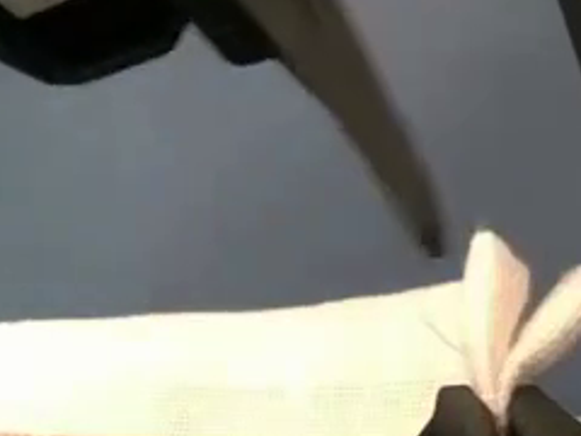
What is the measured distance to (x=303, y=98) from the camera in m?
0.277

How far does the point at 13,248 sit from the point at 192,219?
0.059 metres

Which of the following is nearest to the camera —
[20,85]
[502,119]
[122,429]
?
[122,429]

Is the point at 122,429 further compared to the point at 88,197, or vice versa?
the point at 88,197

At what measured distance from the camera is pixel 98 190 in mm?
270

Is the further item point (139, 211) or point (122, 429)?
point (139, 211)

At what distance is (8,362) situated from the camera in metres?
0.184

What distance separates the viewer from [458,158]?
0.741 ft

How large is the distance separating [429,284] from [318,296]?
0.029 metres

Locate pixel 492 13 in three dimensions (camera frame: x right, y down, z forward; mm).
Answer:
(75, -75, 288)

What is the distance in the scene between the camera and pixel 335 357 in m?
0.160

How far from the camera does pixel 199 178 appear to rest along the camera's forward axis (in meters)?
0.257

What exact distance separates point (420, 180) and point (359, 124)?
1.4 cm

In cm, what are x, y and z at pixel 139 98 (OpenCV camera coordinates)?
(-5.4, -4.4, 31.3)

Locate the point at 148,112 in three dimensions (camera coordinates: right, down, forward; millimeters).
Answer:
(-49, -37, 302)

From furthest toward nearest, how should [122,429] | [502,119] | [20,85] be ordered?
[20,85], [502,119], [122,429]

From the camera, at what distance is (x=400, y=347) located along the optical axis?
0.513 ft

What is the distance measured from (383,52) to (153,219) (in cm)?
10.4

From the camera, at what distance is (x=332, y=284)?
0.199 metres

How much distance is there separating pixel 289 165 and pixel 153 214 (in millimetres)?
43

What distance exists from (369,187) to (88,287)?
83 millimetres

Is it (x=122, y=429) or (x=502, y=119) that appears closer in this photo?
(x=122, y=429)

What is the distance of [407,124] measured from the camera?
9.75 inches
